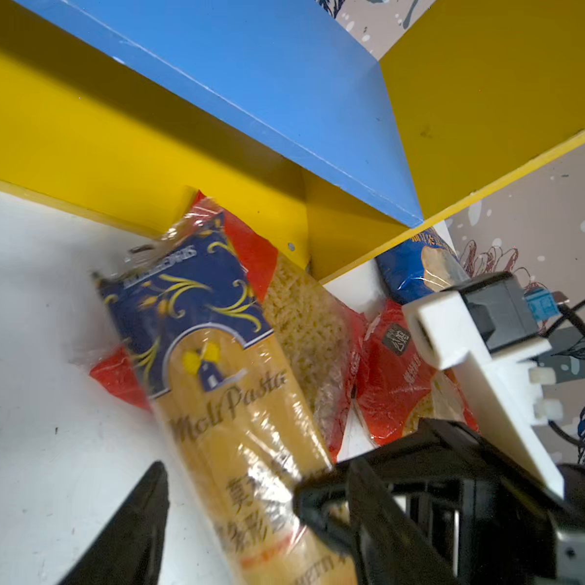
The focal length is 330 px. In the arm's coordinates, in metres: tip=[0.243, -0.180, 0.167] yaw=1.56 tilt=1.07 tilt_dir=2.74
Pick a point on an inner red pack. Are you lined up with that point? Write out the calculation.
Inner red pack: pixel (318, 327)
Spot straight below the gripper: (107, 472)
Offset right in the picture ≈ 0.153 m
Offset up in the picture ≈ 0.109 m
Picture right, in the arm's axes = (cos(yaw), sin(yaw)) = (cos(1.56), sin(1.56)) = (0.011, 1.000)
Picture up, in the arm's axes = (-sin(yaw), cos(yaw)) = (-1.000, 0.011)
Move = offset right · picture right + offset up · picture up = 0.153 · (0.011, 1.000) + 0.109 · (-1.000, 0.011) = (-0.107, 0.154) m
New position = tip + move = (0.243, -0.180) + (-0.107, 0.154) = (0.136, -0.026) m
Length of the move = √((-0.107)² + 0.154²) = 0.188 m
Lined up (within 0.02 m)? 0.188 ≥ 0.02, so no
